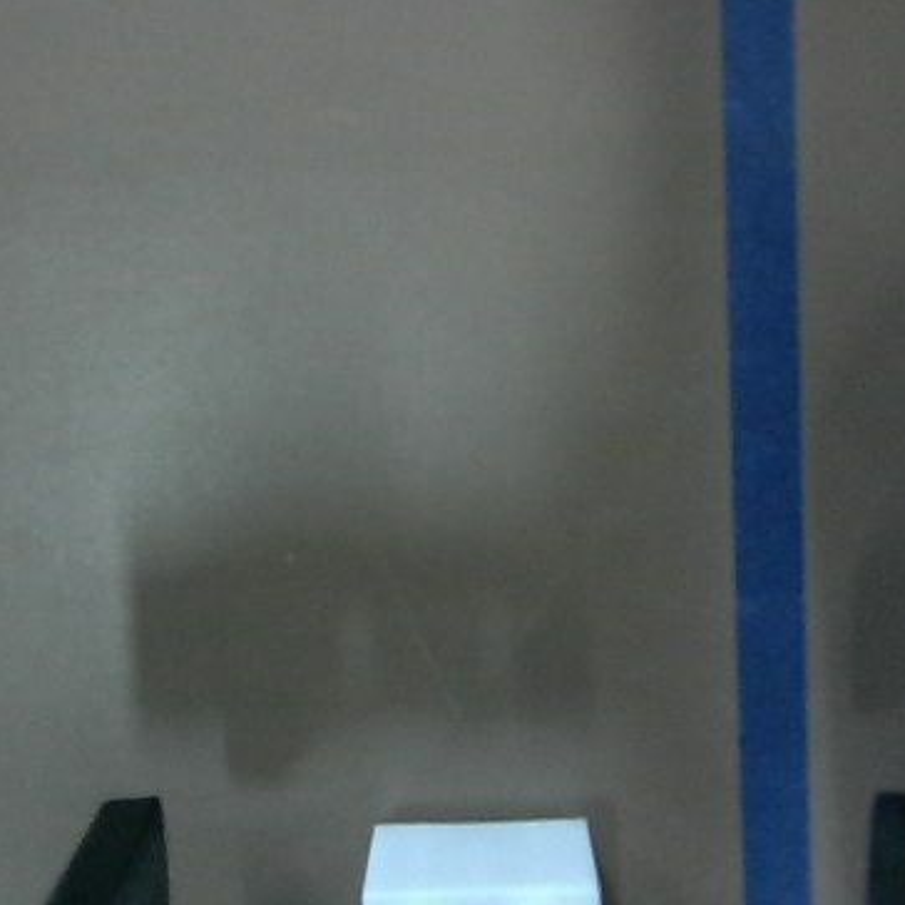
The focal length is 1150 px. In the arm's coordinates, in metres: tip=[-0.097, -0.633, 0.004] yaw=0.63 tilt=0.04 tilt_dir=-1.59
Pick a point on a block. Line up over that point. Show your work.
Block: at (481, 898)
Going straight down, the gripper lands at: (520, 782)
Offset right in the image: about -0.005 m
Offset up in the image: about -0.009 m
Image right, in the arm's axes = (cos(yaw), sin(yaw)) = (cos(0.63), sin(0.63)) = (0.808, 0.589)
Image up, in the arm's axes = (-sin(yaw), cos(yaw)) = (-0.589, 0.808)
Move = offset right * image right + offset up * image up = -0.005 * (0.808, 0.589) + (-0.009) * (-0.589, 0.808) = (0.001, -0.010) m
Goal = tip + move = (-0.097, -0.633) + (0.001, -0.010) = (-0.096, -0.643) m
Distance to move = sqrt(0.001^2 + (-0.010)^2) = 0.010 m
Lined up already (within 0.02 m)? 0.010 < 0.02, so yes
